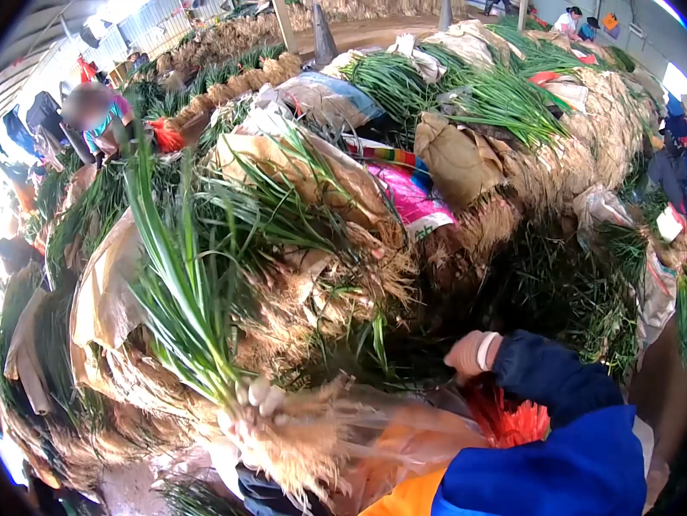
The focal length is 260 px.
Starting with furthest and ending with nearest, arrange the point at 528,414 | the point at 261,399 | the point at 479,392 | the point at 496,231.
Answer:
the point at 496,231 > the point at 479,392 > the point at 528,414 > the point at 261,399

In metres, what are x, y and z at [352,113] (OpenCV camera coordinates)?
(0.031, -0.518, 0.846)

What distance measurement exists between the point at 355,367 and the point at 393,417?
7.43 inches

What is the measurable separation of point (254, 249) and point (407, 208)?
0.327 meters

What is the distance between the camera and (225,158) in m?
0.648

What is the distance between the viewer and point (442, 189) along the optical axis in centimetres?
65.8

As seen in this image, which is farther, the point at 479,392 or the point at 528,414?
the point at 479,392

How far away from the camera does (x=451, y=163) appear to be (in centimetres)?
65.4

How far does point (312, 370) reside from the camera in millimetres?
580

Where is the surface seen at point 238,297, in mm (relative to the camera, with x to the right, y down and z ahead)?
(-216, 81, 511)

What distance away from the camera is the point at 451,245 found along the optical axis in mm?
653

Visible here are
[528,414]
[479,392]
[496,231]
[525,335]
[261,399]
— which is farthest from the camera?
[496,231]

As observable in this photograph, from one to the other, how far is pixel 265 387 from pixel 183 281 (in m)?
0.151

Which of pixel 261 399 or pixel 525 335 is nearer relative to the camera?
pixel 261 399

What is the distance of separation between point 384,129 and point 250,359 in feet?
2.626

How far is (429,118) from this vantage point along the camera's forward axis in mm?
682

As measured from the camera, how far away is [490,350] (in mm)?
336

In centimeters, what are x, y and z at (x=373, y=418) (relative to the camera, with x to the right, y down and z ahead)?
(5.1, 27.9, 39.7)

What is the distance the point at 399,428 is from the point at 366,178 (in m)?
0.456

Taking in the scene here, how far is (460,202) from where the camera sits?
64.5 cm

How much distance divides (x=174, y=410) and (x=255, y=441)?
0.395m

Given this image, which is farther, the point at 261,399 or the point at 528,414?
the point at 528,414

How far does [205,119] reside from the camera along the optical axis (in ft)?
4.857
